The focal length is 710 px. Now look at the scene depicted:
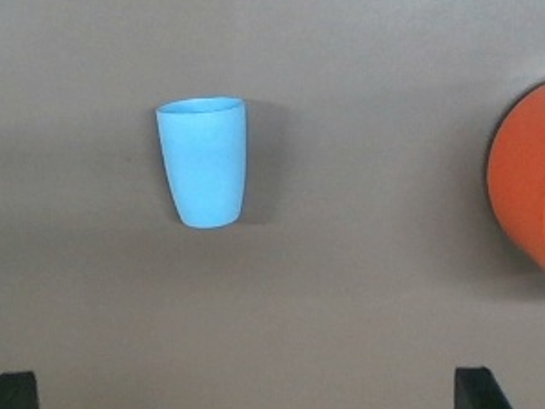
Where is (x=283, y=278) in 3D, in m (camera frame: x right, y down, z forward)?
(0.011, 0.069, 0.691)

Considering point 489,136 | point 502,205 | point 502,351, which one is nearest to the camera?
point 502,205

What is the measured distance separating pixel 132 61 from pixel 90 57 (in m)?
0.040

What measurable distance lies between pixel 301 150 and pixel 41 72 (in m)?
0.255

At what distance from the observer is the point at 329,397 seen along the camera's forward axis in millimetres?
718

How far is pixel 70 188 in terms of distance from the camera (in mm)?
684

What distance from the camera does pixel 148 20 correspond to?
63.7 centimetres

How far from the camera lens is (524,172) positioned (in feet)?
1.788

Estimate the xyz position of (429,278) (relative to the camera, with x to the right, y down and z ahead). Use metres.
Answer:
(0.150, 0.069, 0.680)

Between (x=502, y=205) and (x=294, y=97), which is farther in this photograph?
(x=294, y=97)

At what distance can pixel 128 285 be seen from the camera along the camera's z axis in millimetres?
705

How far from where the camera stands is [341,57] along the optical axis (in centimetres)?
63.3

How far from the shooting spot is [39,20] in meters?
0.645

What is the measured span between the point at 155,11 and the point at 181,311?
28.8 cm

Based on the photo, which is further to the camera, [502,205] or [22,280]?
[22,280]

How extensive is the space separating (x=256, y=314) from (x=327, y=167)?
0.531 feet

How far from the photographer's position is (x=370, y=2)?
618 millimetres

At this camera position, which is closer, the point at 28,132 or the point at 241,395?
the point at 28,132

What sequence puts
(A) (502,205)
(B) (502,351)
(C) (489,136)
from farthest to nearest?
(B) (502,351) → (C) (489,136) → (A) (502,205)

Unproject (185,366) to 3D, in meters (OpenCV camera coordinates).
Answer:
(-0.086, 0.157, 0.721)

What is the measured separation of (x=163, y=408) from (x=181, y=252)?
16.3cm

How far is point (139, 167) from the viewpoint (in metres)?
0.674

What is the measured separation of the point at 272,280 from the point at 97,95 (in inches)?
9.49
